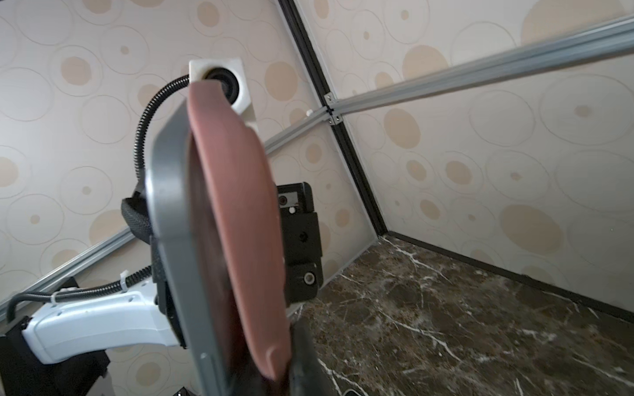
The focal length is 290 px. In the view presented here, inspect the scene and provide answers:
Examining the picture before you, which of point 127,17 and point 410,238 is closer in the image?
point 127,17

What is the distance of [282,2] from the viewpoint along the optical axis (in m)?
0.770

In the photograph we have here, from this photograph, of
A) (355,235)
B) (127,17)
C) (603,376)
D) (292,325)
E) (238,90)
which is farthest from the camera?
(355,235)

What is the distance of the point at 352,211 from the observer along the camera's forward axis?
100.2cm

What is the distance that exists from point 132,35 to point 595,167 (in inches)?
35.74

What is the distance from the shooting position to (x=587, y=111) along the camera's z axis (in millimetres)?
464

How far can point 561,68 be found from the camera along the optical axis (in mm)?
454

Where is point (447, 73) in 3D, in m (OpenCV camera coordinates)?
(0.230, -0.210, 0.549)

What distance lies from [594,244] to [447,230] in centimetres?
28.2

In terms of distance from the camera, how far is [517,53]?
453 mm

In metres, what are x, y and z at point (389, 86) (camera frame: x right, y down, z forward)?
(0.162, -0.241, 0.689)

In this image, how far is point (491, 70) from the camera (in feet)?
1.631

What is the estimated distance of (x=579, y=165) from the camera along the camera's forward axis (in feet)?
1.688

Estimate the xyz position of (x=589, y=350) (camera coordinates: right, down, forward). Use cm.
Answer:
(40.9, 21.3, 53.0)

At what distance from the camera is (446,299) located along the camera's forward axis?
703 mm

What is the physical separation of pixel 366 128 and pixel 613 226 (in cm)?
50.2

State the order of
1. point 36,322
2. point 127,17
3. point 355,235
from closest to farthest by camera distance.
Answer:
point 36,322 → point 127,17 → point 355,235

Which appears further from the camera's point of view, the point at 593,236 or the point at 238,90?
the point at 593,236

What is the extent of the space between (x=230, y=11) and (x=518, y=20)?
24.57 inches

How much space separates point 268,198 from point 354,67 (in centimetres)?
75.9

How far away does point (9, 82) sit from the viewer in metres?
0.511

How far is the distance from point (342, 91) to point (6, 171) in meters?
0.816

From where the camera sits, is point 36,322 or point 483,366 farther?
point 483,366
